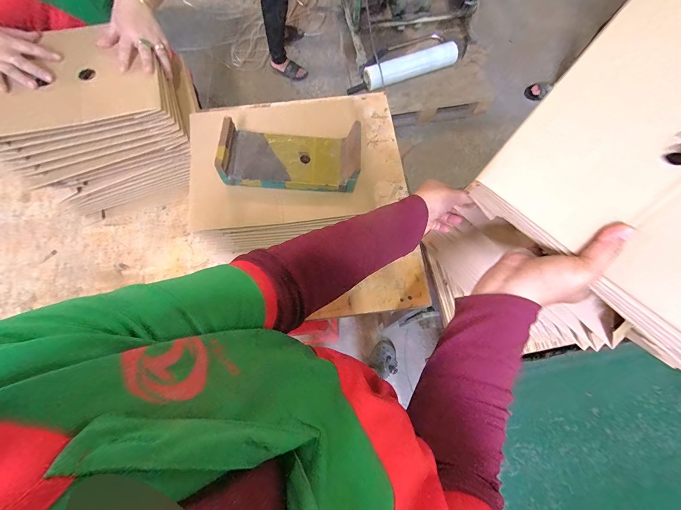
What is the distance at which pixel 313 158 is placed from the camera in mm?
517

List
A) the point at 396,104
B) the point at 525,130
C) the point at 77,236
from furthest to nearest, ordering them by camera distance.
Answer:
the point at 396,104
the point at 77,236
the point at 525,130

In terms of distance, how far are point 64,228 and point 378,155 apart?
2.634 ft

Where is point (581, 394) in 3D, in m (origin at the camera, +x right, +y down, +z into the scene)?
(0.543, 0.315, 0.664)

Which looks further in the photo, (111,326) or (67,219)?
(67,219)

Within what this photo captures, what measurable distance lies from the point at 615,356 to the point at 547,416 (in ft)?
0.690

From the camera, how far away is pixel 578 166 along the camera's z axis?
0.981 ft

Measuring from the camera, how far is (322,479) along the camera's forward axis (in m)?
0.195

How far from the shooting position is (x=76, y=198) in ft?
2.063

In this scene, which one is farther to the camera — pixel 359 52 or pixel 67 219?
pixel 359 52

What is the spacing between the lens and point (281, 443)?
0.186 m

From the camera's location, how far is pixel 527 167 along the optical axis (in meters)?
0.305

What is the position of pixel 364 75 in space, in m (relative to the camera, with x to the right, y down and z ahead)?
(0.136, -1.009, 1.653)

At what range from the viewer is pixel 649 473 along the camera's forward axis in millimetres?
614

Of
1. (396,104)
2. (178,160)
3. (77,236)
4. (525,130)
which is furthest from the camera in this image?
(396,104)

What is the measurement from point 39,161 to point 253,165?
0.401m

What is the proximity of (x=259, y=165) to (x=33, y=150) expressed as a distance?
405 mm

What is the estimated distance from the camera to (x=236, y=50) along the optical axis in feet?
6.380

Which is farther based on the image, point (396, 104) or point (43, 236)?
point (396, 104)

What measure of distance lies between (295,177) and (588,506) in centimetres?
85.9

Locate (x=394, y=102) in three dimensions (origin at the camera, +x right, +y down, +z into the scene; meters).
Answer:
(0.301, -0.847, 1.637)

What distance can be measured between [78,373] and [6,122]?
2.251 feet

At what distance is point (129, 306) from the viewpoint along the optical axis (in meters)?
0.212
